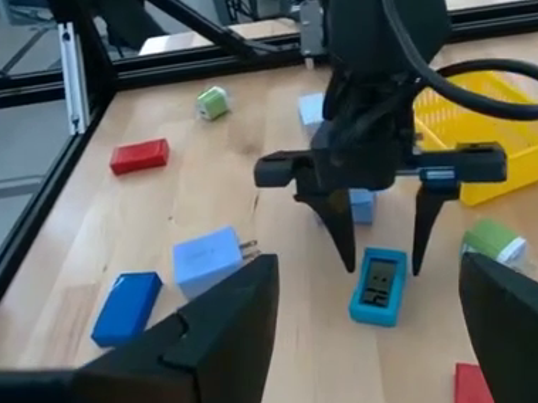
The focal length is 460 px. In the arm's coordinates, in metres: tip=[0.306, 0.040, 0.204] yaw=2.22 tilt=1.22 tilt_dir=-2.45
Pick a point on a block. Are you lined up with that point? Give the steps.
Block: pixel (378, 288)
Spot straight below the gripper: below the image
Offset right in the image ≈ -0.002 m
Offset up in the image ≈ 0.151 m
Image right, in the arm's axes = (cos(yaw), sin(yaw)) = (cos(2.22), sin(2.22)) = (-0.605, 0.797)
Image up, in the arm's axes = (-sin(yaw), cos(yaw)) = (-0.797, -0.605)
Move = offset right × image right + offset up × image up = -0.002 × (-0.605, 0.797) + 0.151 × (-0.797, -0.605) = (-0.119, -0.093) m
Target = tip + move = (0.306, 0.040) + (-0.119, -0.093) = (0.187, -0.053) m
Distance to move = √((-0.119)² + (-0.093)²) = 0.151 m
Lined up (within 0.02 m)? 0.151 ≥ 0.02, so no
